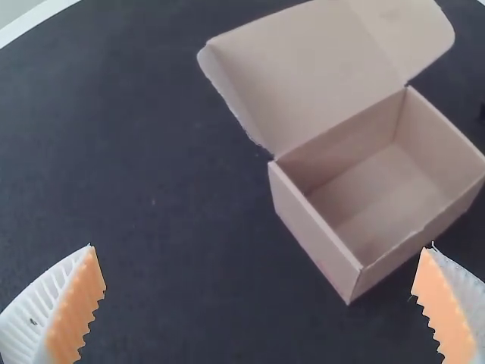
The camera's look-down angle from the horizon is 56°.
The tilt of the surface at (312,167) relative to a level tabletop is 88°.
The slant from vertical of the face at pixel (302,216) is 1°.
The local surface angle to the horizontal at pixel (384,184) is 0°.
